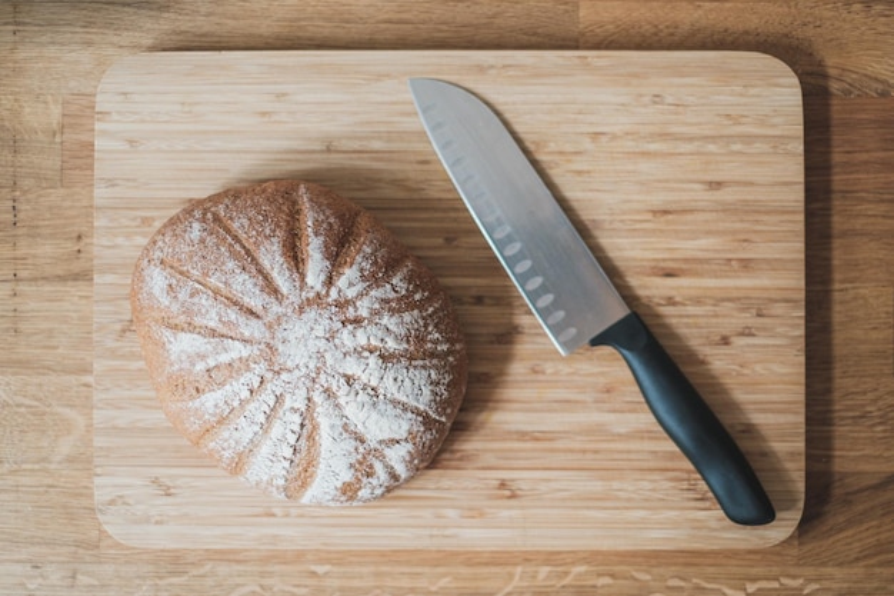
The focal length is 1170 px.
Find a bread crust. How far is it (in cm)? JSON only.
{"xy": [299, 343], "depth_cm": 58.1}
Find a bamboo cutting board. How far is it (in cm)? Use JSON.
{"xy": [523, 406], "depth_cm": 64.3}
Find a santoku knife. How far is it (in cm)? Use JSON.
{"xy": [577, 285], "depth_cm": 63.2}
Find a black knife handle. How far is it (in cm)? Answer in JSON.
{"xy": [690, 423], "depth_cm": 62.3}
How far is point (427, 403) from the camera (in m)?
0.59
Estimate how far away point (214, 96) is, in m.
0.64
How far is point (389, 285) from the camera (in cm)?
59.5
